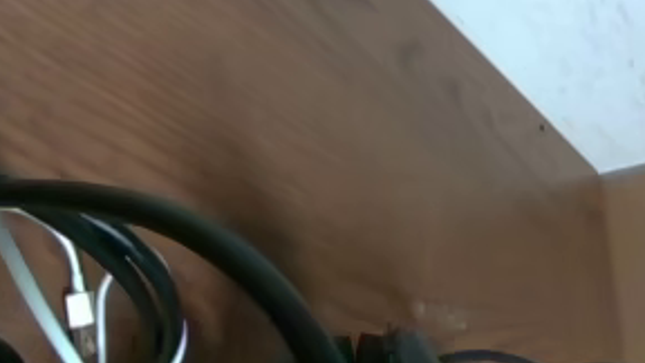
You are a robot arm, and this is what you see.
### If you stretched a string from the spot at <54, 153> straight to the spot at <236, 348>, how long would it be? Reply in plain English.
roughly 142 mm

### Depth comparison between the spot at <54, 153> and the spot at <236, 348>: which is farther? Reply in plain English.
Farther: the spot at <236, 348>

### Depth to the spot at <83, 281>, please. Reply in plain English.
Somewhere near 326 mm.

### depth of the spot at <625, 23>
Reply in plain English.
Roughly 743 mm from the viewpoint.

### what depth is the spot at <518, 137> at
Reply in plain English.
Depth: 826 mm.

